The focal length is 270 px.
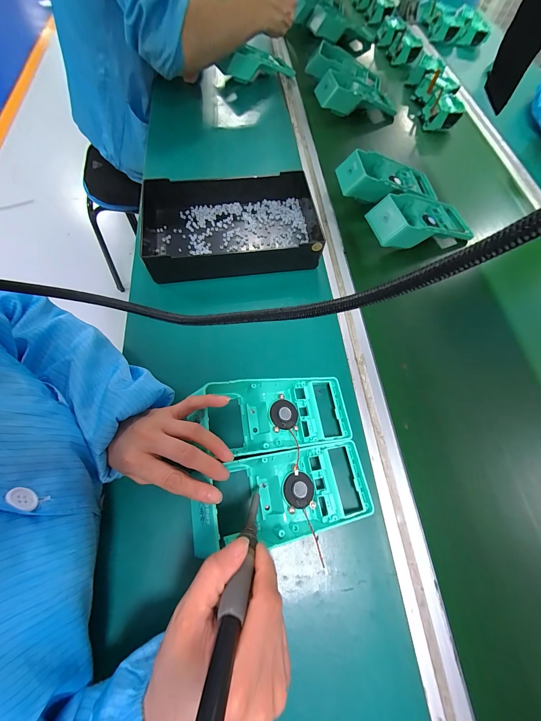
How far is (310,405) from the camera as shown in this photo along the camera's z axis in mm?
324

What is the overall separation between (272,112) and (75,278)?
133.6 centimetres

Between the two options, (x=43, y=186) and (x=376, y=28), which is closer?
(x=376, y=28)

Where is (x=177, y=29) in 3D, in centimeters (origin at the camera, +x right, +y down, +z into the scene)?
(-16.0, -56.8, 46.1)

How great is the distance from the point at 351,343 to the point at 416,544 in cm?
24.4

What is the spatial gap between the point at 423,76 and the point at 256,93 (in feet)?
1.320

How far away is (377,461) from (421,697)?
202 millimetres

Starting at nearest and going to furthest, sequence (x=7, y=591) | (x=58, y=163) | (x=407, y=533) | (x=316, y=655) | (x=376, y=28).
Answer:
1. (x=7, y=591)
2. (x=316, y=655)
3. (x=407, y=533)
4. (x=376, y=28)
5. (x=58, y=163)

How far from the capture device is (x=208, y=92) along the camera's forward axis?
0.620 meters

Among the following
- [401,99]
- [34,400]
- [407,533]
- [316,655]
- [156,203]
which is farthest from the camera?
[401,99]

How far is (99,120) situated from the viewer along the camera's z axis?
68.1 cm

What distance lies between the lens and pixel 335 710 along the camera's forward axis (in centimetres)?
23.3

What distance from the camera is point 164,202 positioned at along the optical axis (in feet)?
1.477

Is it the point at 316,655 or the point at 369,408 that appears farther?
the point at 369,408

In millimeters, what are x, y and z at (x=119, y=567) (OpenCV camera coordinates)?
(-156, 214, 277)

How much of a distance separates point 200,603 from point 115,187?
1.079 m

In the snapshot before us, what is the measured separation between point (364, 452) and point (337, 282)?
252 millimetres

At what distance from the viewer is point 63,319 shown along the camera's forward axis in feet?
1.054

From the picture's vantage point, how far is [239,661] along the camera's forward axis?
147 mm

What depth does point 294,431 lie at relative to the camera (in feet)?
1.024

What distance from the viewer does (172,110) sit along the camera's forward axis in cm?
61.6

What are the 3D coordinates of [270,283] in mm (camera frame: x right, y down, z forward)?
(0, -119, 417)

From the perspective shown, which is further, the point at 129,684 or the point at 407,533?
the point at 407,533
